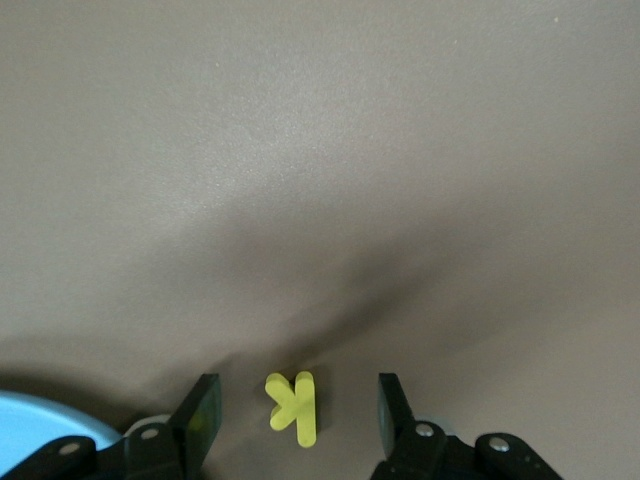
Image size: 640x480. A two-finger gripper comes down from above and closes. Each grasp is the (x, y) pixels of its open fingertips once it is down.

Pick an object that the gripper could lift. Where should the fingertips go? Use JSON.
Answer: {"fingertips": [[247, 411], [337, 402]]}

